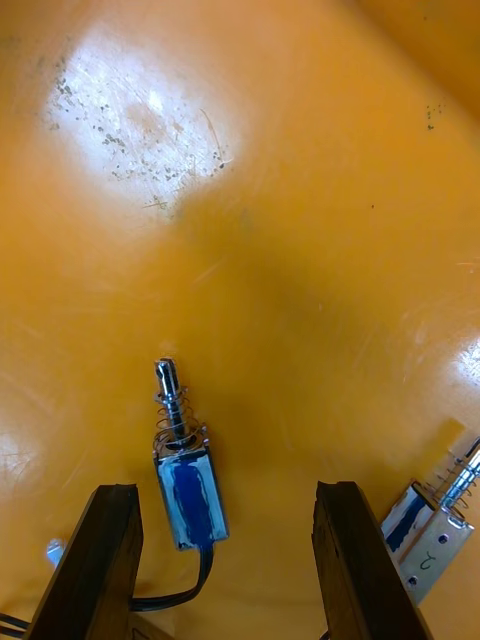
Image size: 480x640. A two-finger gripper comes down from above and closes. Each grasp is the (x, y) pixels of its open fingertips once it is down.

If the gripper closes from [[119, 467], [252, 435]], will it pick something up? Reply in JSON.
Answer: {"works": true}

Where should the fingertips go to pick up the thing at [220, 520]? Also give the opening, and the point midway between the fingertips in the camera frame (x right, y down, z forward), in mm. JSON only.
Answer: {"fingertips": [[118, 456], [249, 428]], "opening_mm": 39, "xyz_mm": [-13, 38, 114]}

